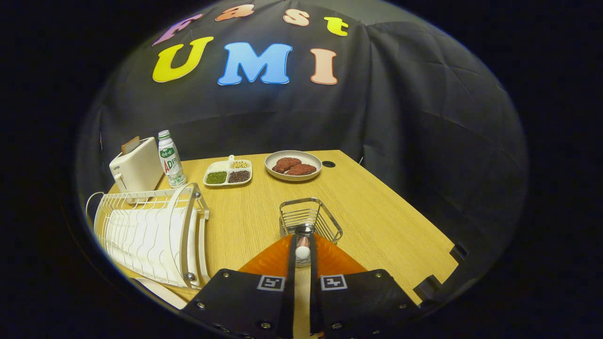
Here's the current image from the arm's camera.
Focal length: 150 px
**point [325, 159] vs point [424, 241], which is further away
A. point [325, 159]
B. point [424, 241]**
A

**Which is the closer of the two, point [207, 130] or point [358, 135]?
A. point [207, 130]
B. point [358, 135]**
A

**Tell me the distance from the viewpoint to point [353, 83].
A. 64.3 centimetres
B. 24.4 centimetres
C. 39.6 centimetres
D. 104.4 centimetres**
C

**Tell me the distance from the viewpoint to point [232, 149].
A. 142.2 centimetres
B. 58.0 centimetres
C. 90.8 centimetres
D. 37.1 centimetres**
D

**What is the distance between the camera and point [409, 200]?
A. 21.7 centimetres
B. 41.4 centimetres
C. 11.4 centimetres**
B

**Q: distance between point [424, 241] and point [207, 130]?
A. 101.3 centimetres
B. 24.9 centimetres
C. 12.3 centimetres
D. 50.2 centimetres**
D

